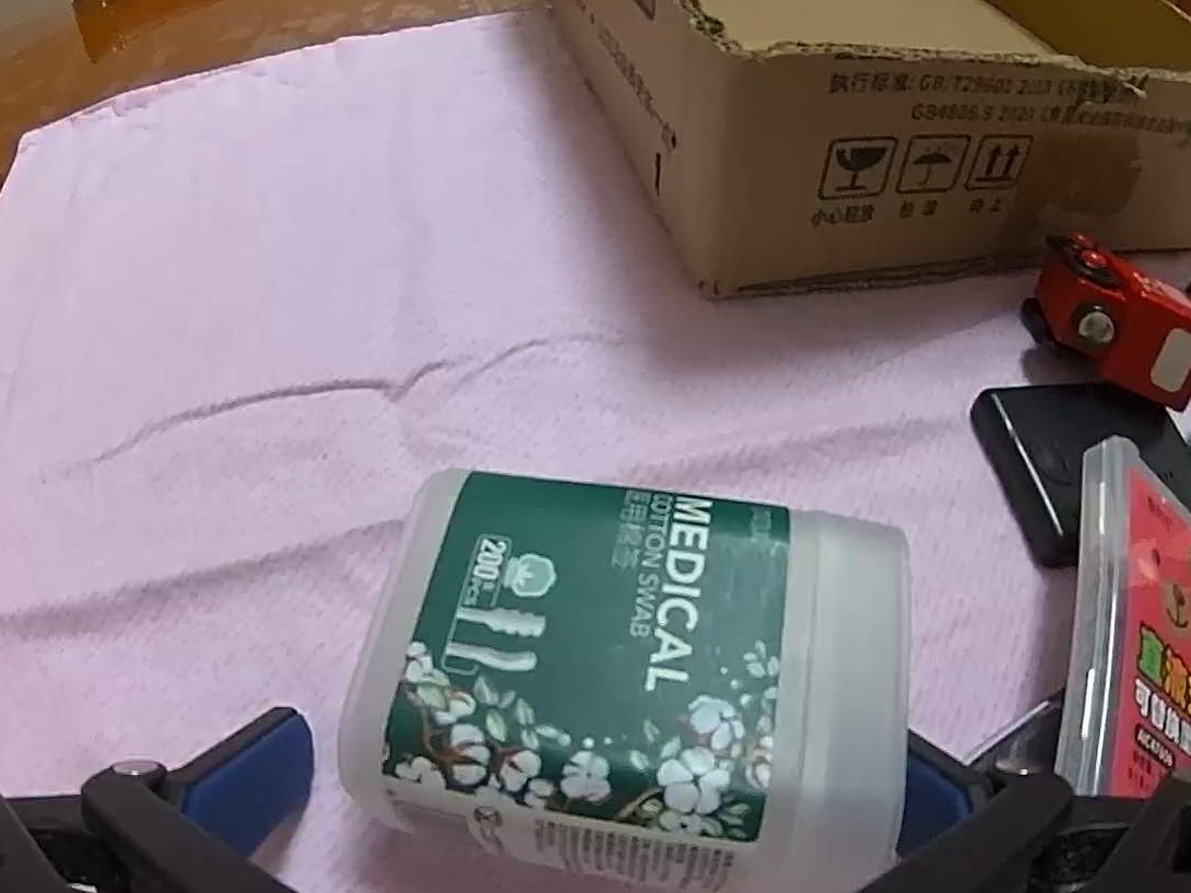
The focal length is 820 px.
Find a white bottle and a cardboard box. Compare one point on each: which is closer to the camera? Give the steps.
White bottle: pixel (633, 684), depth ≈ 11.3 cm
Cardboard box: pixel (846, 78), depth ≈ 15.8 cm
Depths: 11.3 < 15.8
Answer: white bottle
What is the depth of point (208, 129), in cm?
27.5
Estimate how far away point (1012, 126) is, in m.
0.177
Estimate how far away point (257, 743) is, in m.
0.123
